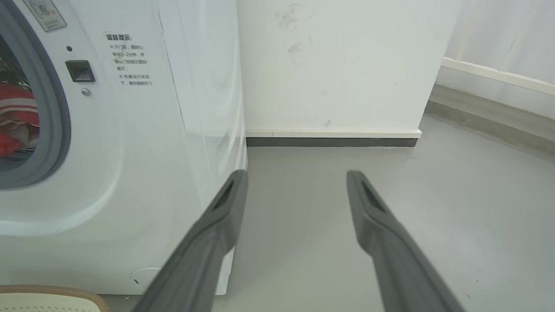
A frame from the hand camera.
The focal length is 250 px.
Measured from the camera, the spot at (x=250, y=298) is 54 centimetres away.
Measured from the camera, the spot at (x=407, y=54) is 79 centimetres away.
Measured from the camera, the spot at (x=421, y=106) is 89 centimetres away.
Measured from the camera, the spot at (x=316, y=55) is 81 centimetres away.
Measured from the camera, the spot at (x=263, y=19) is 76 centimetres away.
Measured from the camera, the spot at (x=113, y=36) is 23 centimetres away.
